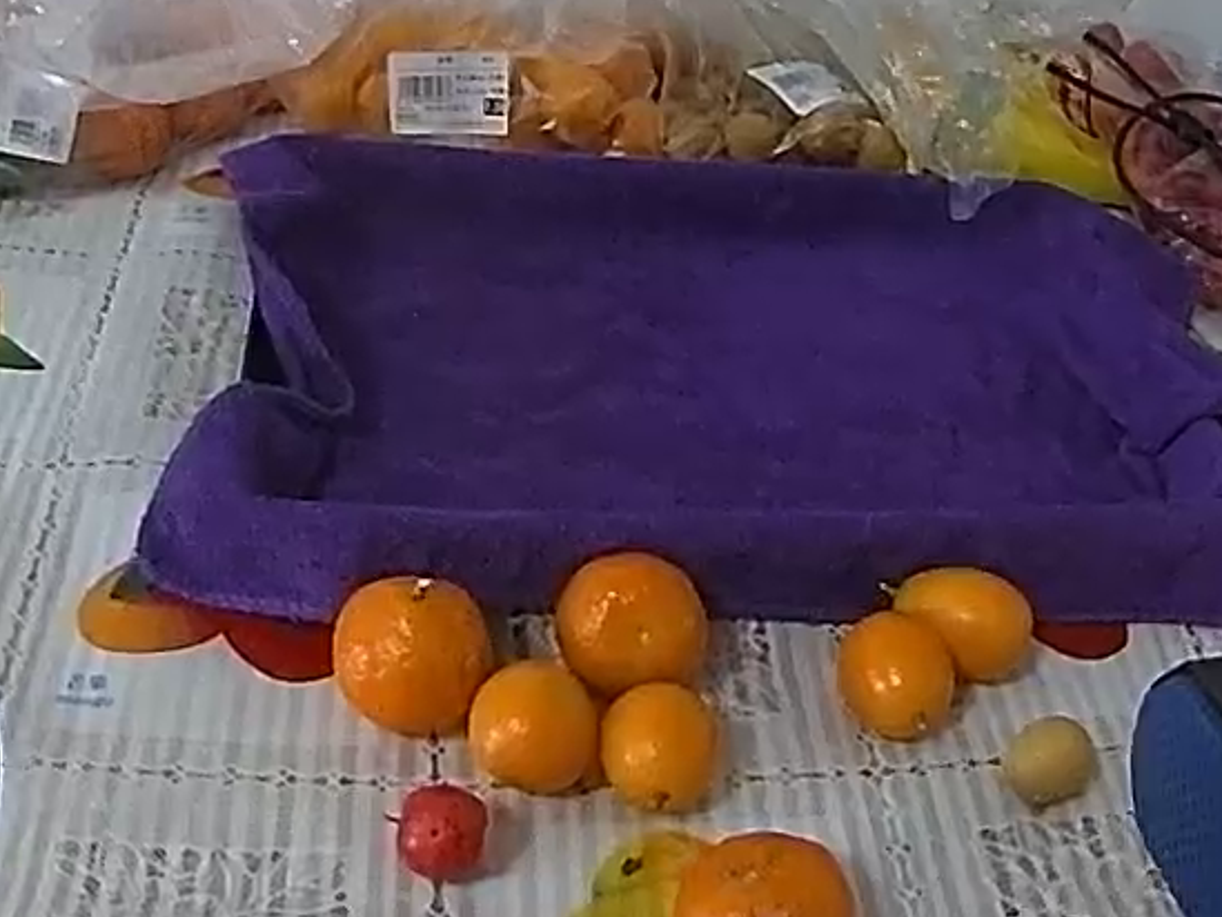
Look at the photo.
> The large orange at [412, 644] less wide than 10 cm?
yes
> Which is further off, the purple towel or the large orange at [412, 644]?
purple towel
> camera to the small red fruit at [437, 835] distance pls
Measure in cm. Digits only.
30.9
